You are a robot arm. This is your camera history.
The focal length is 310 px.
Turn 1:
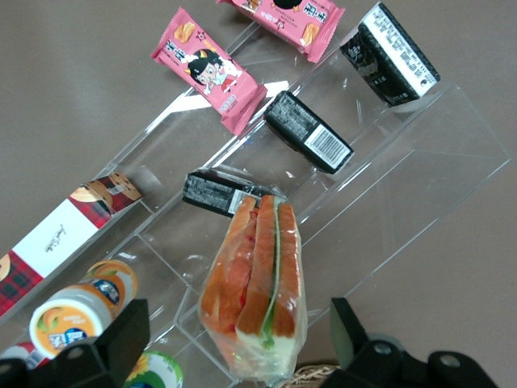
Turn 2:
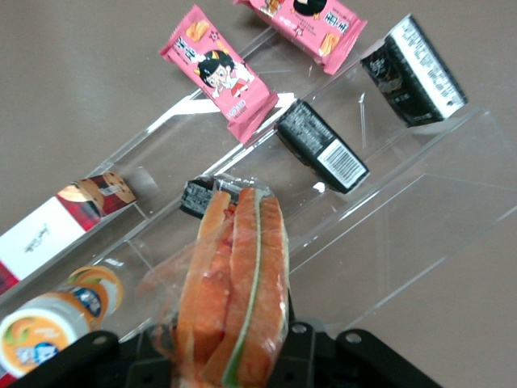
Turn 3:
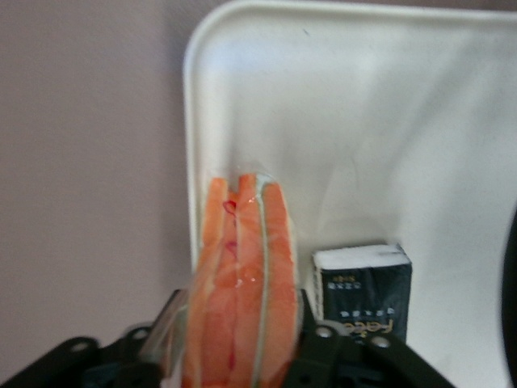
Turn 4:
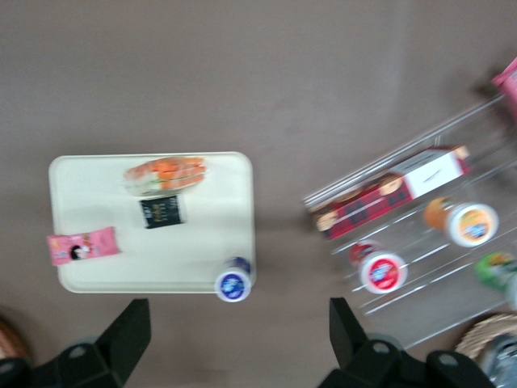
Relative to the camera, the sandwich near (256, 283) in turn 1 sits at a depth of 16 cm.
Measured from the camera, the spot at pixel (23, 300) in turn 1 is 30 cm away.
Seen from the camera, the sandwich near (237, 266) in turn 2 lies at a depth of 12 cm.
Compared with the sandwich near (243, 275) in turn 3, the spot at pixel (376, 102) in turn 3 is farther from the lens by 4 cm.
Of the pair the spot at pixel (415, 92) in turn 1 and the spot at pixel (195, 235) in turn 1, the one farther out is the spot at pixel (195, 235) in turn 1.
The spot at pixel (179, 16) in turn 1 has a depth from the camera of 31 cm.
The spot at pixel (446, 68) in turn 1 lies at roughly 37 cm from the camera.
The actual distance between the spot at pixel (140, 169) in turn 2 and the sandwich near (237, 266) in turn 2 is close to 28 cm.
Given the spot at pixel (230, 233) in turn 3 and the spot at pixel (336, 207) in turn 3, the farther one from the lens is the spot at pixel (336, 207) in turn 3.
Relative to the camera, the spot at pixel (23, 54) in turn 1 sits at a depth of 36 cm.
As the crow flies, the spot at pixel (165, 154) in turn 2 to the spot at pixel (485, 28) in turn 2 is 39 cm.
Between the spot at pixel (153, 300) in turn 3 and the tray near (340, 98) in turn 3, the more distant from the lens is the spot at pixel (153, 300) in turn 3.
